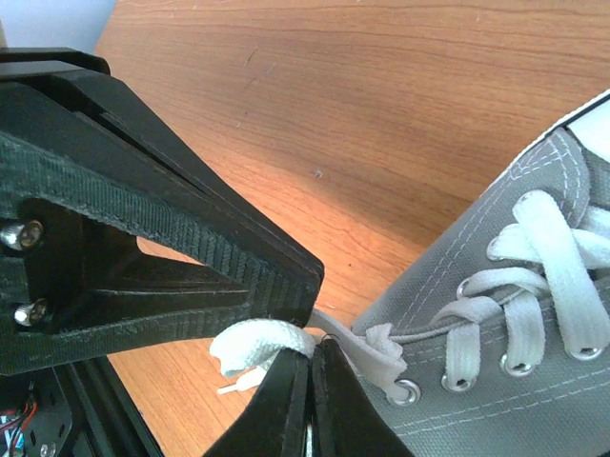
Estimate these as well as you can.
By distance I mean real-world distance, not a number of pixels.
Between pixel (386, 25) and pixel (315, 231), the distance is 0.129 m.
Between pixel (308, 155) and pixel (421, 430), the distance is 0.162 m.
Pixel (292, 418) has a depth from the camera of 0.060 m.
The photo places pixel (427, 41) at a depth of 0.200 m.
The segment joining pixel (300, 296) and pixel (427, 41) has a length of 0.175 m.
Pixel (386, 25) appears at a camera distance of 0.219 m.
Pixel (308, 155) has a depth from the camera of 0.229 m.
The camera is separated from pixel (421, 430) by 0.111 m.
